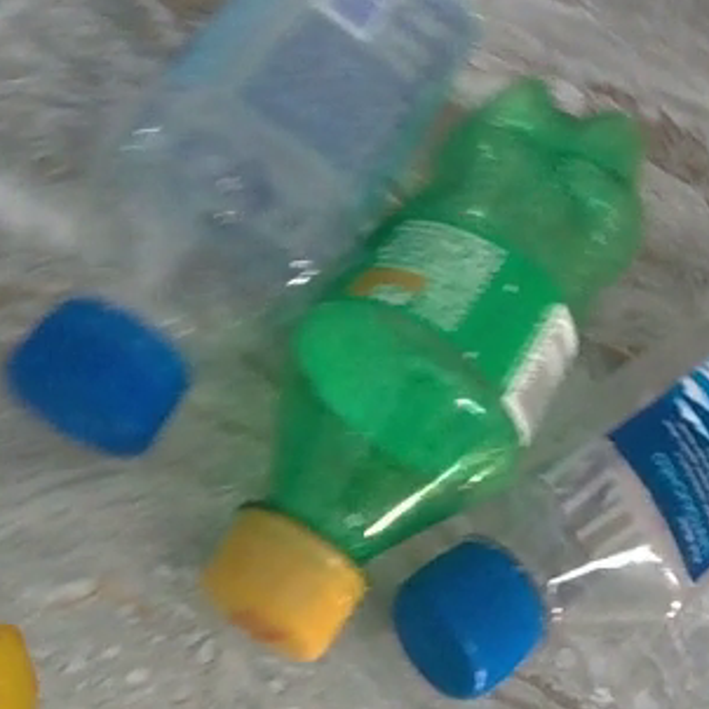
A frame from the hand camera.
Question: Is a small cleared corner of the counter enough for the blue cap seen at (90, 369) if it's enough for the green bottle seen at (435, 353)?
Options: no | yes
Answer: yes

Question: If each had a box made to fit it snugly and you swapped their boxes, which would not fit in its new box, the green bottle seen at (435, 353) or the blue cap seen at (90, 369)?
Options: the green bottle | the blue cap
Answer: the green bottle

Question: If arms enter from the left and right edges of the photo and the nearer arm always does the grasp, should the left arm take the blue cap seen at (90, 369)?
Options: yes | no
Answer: yes

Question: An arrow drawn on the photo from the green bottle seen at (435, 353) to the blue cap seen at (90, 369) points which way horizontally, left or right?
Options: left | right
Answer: left

